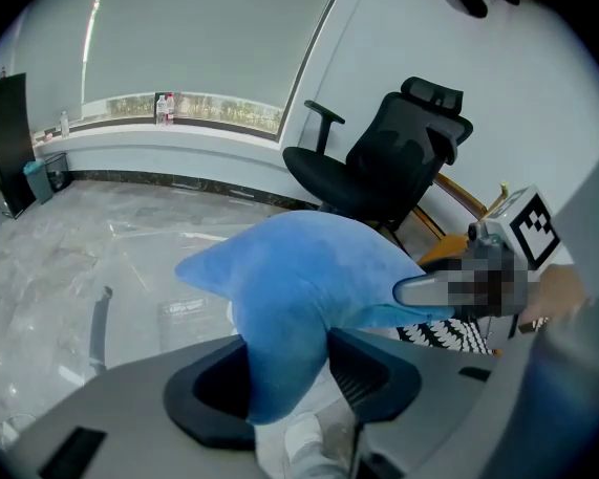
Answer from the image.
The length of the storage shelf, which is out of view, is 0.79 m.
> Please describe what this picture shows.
The picture shows a gripper holding a soft blue plush object in a room with a grey floor, a black office chair and a window with a blind, while a second device with a patterned marker is at the right.
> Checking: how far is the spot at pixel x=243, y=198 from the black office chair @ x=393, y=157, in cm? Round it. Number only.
91
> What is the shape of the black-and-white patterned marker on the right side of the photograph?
The marker is square in shape.
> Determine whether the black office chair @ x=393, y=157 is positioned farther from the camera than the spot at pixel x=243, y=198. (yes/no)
no
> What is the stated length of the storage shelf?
0.79 m
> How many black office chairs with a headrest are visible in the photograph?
There is one black office chair with a headrest.
